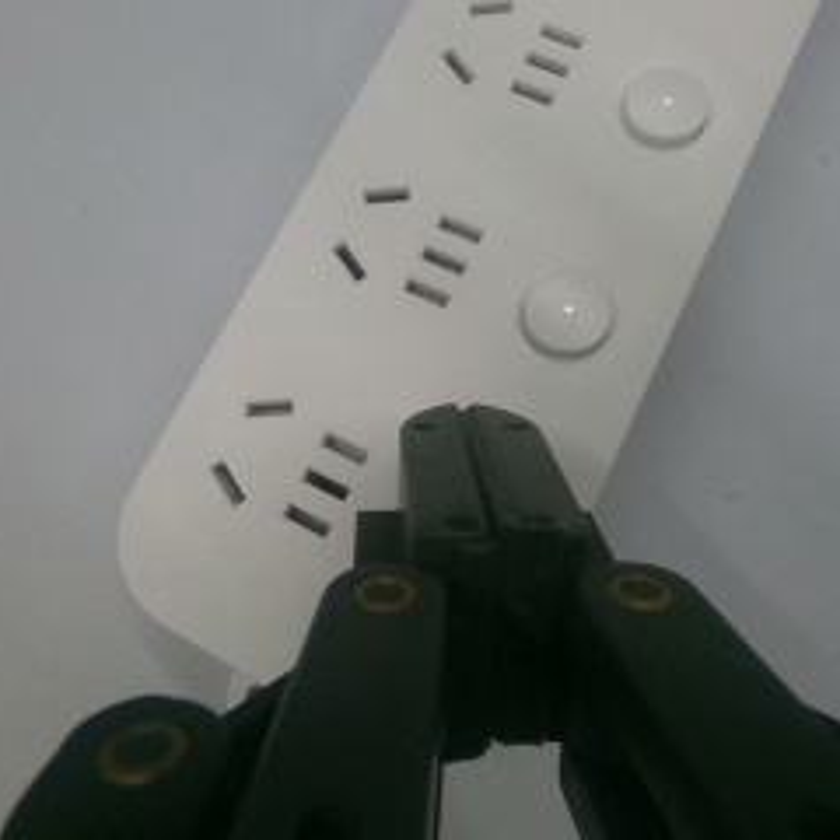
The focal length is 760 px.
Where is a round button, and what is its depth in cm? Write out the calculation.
Location: (568, 316)
Edges: (523, 318), (610, 318)
Apparent span = 610 - 523 = 87 px
Physical span ≈ 1.4 cm
Depth = focal length * physical span / apparent span = 760 * 1.4 / 87 = 12.2 cm
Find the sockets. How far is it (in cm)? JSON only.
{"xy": [411, 253], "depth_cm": 12.8}
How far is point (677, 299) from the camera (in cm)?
12.4
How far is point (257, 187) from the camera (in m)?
0.169
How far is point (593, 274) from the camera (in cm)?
12.5
